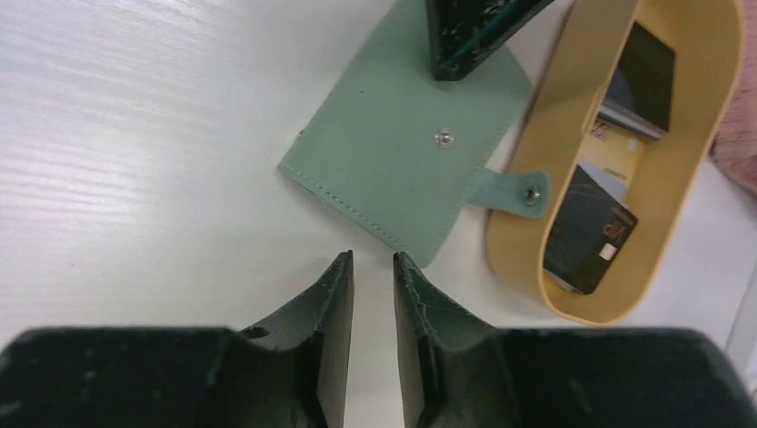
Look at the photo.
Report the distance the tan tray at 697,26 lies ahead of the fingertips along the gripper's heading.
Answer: 0.141 m.
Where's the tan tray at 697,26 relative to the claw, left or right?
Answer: Right.
